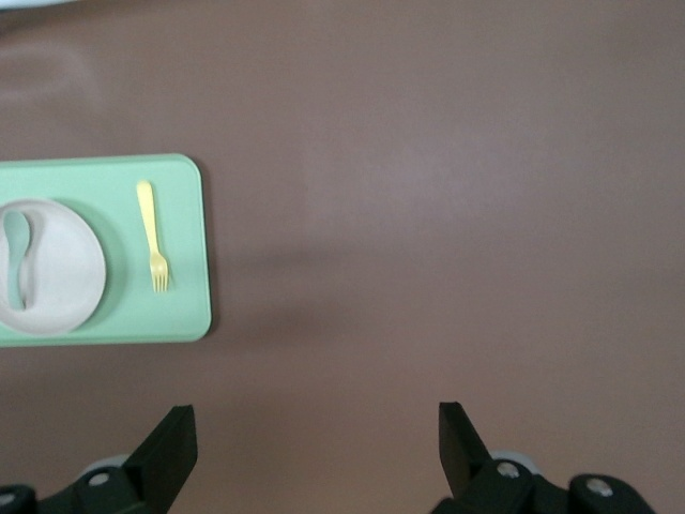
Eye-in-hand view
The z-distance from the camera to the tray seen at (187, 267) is 23 inches.
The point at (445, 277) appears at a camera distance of 23 inches.
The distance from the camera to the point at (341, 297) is 23 inches.
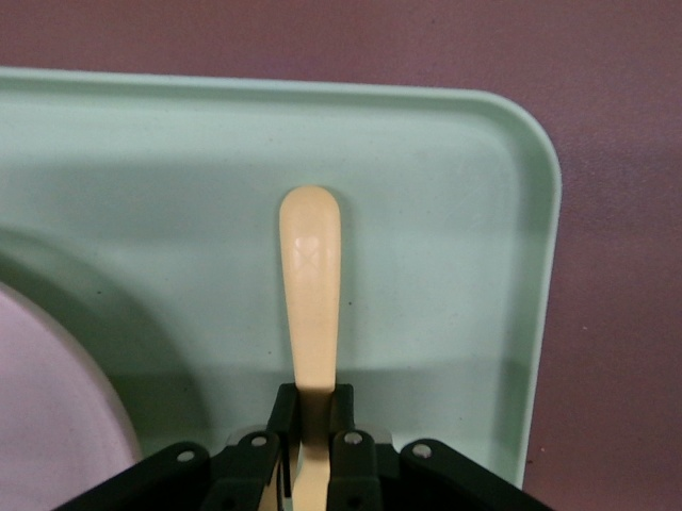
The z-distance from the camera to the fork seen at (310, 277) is 5 inches.
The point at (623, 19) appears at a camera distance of 6 inches.
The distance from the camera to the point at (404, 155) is 6 inches.
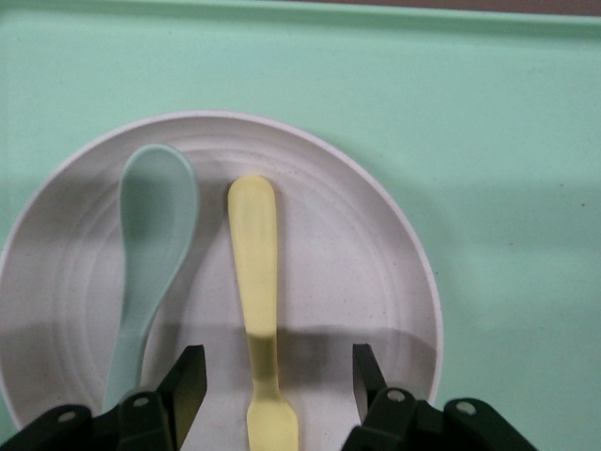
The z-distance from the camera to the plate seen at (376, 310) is 7 inches.
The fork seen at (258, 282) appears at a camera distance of 7 inches.
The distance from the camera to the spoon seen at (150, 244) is 6 inches.
